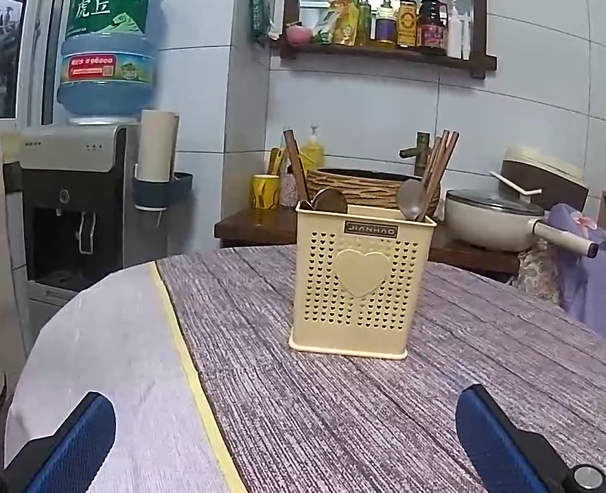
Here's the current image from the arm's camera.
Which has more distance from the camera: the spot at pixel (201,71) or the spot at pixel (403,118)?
Of the spot at pixel (403,118) and the spot at pixel (201,71), the one farther from the camera is the spot at pixel (403,118).
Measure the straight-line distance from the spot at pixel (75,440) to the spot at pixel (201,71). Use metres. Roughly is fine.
The 3D distance between the spot at pixel (75,440) and the spot at pixel (201,71) comes to 1.13 meters.
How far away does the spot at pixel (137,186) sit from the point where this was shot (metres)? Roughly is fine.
Relative to the camera, the spot at pixel (137,186) sits at a depth of 0.92 meters.
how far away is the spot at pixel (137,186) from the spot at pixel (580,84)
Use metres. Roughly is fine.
Between the spot at pixel (580,84) and the spot at pixel (137,186), the distance is 1.51 meters.
